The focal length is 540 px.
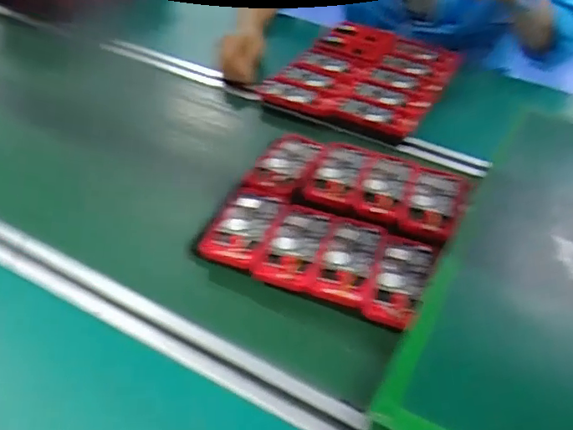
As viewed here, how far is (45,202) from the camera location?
1202 millimetres

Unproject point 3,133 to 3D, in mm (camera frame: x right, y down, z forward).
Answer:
(-618, -178, 1186)

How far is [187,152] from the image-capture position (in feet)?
3.67

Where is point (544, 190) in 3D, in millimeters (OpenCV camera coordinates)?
(556, -53, 1170)

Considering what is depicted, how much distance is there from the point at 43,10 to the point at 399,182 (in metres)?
0.94

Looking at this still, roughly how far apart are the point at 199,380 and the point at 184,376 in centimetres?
1.7

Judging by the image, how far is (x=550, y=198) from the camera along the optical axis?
115.0 cm

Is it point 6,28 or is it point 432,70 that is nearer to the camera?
point 432,70

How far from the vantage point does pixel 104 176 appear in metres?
1.18

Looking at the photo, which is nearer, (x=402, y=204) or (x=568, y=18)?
(x=402, y=204)

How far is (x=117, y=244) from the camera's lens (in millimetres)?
1200

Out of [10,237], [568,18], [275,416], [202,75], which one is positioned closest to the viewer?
[275,416]

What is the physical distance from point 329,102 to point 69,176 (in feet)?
2.09

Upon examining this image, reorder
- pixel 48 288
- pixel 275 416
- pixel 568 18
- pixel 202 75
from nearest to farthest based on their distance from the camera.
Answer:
pixel 275 416, pixel 48 288, pixel 202 75, pixel 568 18

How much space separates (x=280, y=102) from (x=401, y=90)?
0.21 m

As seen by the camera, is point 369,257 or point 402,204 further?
point 402,204

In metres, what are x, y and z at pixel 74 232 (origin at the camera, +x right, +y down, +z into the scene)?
(-0.470, 0.038, 1.202)

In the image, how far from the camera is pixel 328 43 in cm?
106.2

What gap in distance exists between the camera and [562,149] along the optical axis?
1.13m

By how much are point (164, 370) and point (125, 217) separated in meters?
0.69

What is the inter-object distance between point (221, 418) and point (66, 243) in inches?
31.96

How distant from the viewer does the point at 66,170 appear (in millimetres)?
1193

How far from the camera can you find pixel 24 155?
1.20m
